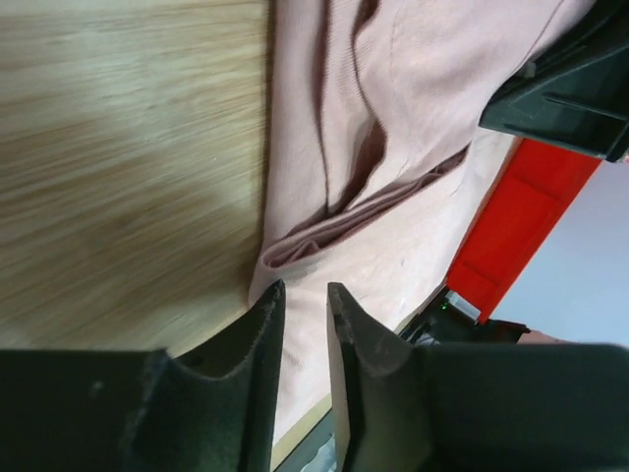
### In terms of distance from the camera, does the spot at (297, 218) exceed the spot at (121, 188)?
yes

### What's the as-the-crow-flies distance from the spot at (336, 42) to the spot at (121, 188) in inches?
2.5 inches

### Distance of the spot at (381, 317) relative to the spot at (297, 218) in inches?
6.8 inches or so.

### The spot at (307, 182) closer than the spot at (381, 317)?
yes

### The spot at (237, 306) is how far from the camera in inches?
It's roughly 5.6 inches from the lens.

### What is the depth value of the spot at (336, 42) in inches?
I'd say 3.9 inches.

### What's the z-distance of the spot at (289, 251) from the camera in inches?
Close to 5.6 inches.

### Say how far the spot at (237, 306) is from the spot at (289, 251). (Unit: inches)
roughly 1.1 inches

